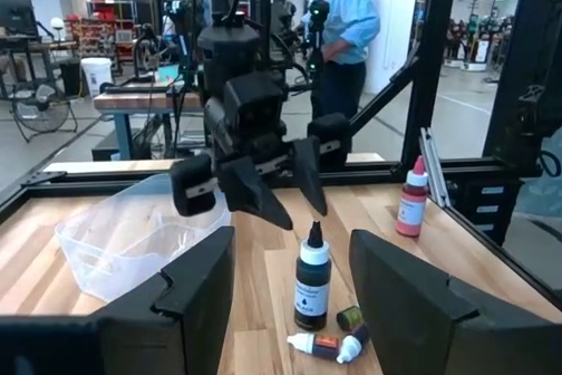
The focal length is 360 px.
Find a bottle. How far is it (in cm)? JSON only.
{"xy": [312, 262], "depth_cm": 34.5}
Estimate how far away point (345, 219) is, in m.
0.599
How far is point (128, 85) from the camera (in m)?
1.957
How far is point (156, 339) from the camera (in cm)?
5.1
